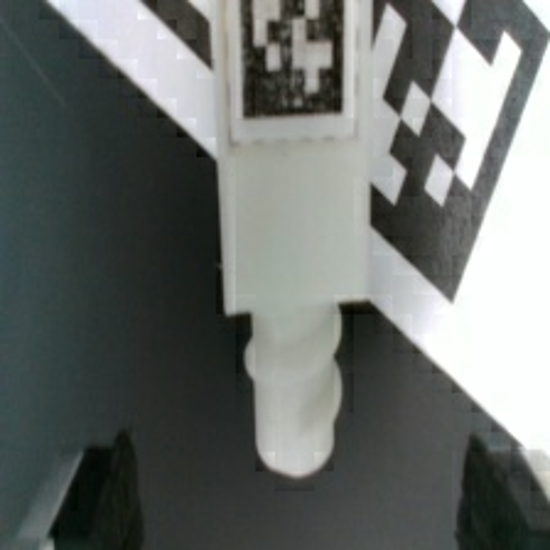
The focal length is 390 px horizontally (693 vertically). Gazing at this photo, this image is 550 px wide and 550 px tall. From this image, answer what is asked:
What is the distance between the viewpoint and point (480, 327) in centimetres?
11.8

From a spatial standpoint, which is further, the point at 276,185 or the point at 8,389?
the point at 8,389

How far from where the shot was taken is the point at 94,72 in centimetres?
10.3

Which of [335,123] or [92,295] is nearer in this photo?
[335,123]

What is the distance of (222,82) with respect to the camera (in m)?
0.076

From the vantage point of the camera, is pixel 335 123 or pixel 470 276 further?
pixel 470 276

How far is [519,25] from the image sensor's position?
0.107 metres

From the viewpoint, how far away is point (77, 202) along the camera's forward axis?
10.7cm

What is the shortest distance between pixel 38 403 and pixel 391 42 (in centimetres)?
11.7

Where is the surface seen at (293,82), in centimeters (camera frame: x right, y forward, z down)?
(0.3, 7.7, -2.1)

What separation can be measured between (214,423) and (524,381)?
97mm

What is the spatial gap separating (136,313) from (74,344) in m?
0.019

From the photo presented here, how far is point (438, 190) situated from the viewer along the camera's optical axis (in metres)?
0.112

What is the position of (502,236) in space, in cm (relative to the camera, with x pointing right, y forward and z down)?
(6.6, 11.5, -0.6)

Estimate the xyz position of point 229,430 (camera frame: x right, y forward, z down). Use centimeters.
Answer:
(-1.5, 11.9, 2.8)

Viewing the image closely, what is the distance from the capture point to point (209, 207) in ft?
0.358

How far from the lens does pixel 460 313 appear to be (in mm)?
117

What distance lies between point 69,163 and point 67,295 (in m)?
0.021

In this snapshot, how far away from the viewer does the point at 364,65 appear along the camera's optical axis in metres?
0.077

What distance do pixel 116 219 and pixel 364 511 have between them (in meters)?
0.091

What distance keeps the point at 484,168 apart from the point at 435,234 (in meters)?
0.017
